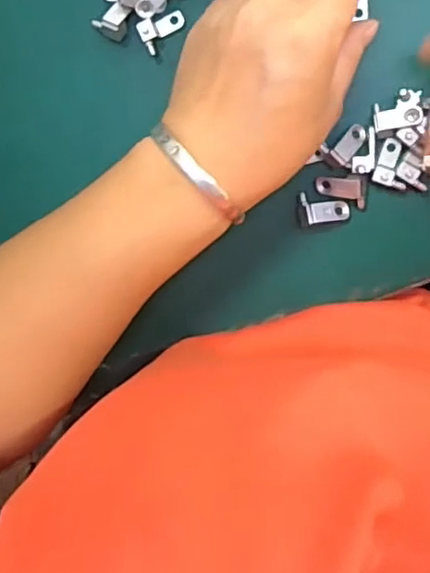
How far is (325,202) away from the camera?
0.995 ft

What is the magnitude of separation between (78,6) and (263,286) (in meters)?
0.174

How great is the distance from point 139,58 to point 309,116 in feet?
0.353

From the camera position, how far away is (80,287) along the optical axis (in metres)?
0.257

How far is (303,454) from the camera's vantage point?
0.212m

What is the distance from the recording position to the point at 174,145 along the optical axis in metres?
0.247

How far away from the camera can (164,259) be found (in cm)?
26.4

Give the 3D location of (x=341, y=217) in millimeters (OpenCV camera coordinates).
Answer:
(63, -36, 305)

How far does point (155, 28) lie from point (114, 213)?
10.4cm

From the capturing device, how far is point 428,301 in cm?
33.5

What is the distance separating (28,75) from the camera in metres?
0.313

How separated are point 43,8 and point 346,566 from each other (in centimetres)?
27.9

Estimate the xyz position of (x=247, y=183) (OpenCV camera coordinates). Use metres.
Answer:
(0.013, -0.043, 0.250)

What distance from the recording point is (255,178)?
0.817 ft

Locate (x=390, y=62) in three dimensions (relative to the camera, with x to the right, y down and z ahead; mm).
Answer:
(87, -111, 289)

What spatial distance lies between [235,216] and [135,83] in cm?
9.7

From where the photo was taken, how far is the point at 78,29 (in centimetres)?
30.2
